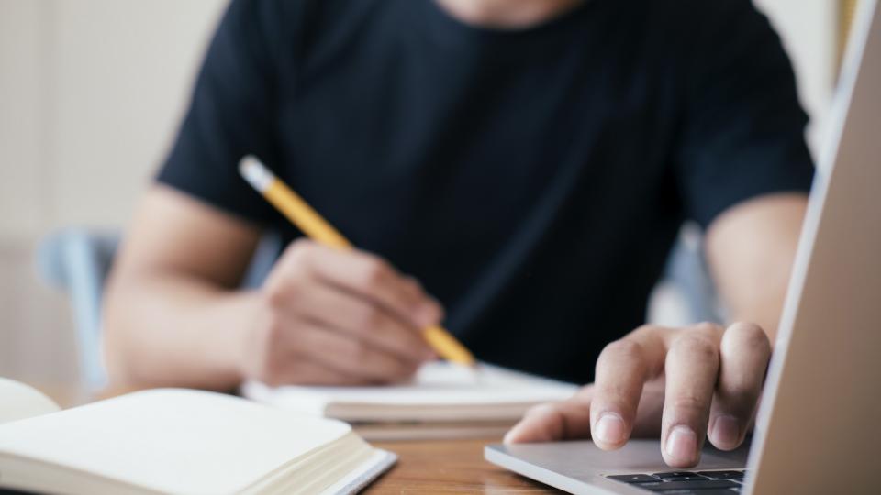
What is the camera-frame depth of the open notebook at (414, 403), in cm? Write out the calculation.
Edges: (250, 399), (578, 388)
Real size parallel to the image plane ≈ 20.7 cm
Apparent size = sqrt((578 - 250)^2 + (399 - 388)^2) = 328 px
Focal length ≈ 850 px
Depth = focal length * real size / apparent size = 850 * 20.7 / 328 = 53.6 cm
